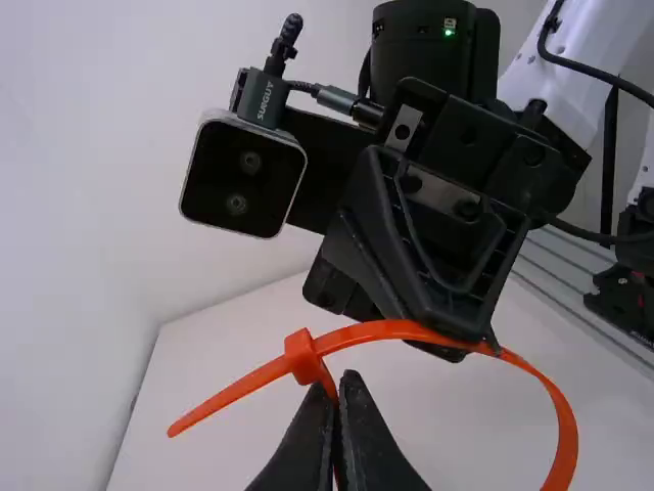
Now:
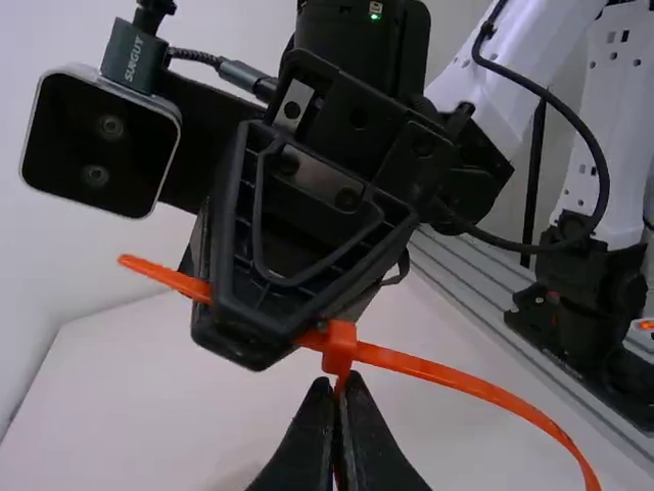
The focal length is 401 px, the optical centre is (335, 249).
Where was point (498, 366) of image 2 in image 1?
[581, 350]
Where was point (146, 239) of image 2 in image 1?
[227, 246]
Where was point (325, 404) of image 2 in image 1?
on the gripper
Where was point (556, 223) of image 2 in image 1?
[636, 202]
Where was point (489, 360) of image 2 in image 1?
[571, 344]
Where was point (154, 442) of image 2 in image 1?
[253, 428]
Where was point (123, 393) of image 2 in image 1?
[220, 385]
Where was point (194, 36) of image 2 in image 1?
[256, 53]
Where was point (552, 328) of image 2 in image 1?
[639, 310]
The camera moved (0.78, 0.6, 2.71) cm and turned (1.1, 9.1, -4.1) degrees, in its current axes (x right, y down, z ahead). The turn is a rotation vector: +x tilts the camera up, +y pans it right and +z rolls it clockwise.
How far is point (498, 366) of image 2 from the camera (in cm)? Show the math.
Match in image 1: (581, 350)
Lens distortion: small
Without the rotation = (581, 350) rotated by (-1.1, -9.1, 4.1) degrees = (494, 364)
Shift in x = 494 - 498 = -4 px, too small to triangulate
Estimated depth: about 50.4 cm
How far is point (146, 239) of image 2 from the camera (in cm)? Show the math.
Match in image 1: (227, 246)
Lens distortion: small
Without the rotation = (227, 246) rotated by (-1.1, -9.1, 4.1) degrees = (155, 243)
Shift in x = 155 - 146 = 9 px, too small to triangulate
Estimated depth: about 80.1 cm
